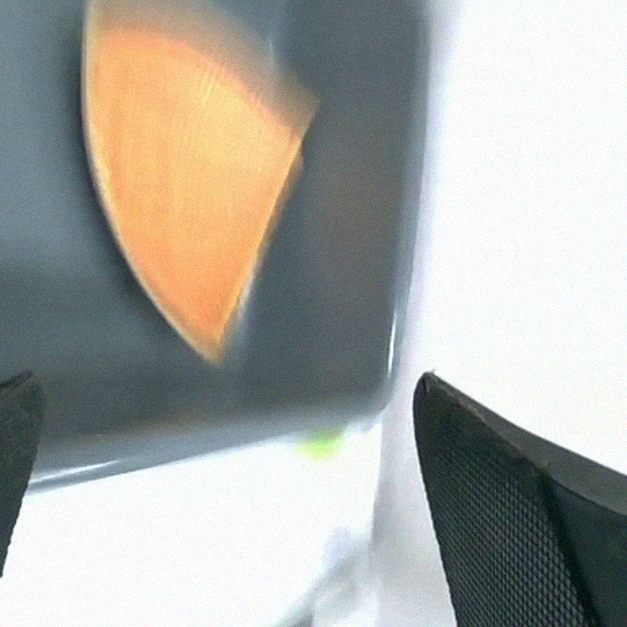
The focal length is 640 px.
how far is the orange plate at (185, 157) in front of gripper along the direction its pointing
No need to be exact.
327 millimetres

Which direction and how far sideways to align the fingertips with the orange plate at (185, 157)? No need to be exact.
left 47 millimetres

